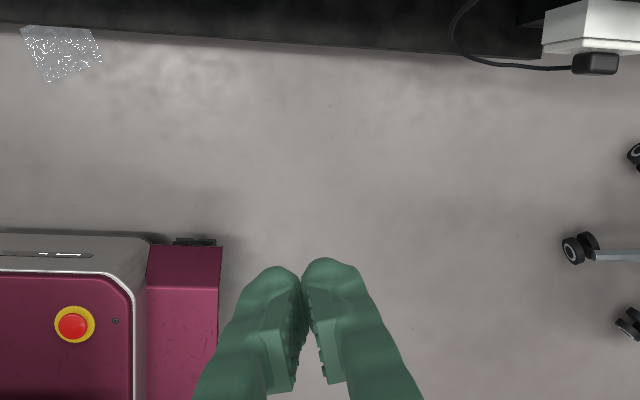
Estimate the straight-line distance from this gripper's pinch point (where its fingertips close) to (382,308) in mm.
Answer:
826

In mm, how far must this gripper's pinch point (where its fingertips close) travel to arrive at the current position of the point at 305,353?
842

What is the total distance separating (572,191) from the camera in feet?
3.146

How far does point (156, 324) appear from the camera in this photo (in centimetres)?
73.1

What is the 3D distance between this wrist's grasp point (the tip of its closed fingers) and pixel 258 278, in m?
0.018

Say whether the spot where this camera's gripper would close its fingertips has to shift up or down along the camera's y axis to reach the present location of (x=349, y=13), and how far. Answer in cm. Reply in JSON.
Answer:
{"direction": "up", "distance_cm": 28.9}

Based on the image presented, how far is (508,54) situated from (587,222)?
0.396 metres

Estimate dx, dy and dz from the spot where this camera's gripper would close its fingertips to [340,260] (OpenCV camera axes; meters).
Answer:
(0.041, 0.075, 0.774)

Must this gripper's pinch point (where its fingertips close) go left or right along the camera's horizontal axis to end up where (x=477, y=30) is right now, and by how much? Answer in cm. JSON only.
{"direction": "right", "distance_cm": 22.7}

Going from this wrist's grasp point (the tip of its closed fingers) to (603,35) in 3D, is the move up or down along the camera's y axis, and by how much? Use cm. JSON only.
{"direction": "up", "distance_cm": 20.2}

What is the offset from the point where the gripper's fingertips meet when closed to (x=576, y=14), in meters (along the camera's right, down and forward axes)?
(0.275, -0.228, 0.388)

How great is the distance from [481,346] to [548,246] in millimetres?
225

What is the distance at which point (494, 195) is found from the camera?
94.7cm

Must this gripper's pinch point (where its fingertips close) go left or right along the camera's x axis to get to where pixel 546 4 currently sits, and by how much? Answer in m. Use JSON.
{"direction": "right", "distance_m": 0.290}

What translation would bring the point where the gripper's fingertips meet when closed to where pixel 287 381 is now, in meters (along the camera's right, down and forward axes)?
(-0.004, 0.014, -0.035)

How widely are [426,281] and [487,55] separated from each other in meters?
0.414

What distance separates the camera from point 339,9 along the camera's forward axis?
72.7 cm

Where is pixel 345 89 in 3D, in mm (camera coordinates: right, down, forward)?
(43, -185, 887)

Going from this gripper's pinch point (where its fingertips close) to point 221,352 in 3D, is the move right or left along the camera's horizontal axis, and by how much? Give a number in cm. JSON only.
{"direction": "left", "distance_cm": 2.0}

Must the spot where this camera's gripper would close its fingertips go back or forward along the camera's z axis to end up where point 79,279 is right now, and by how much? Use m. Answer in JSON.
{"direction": "forward", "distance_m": 0.471}
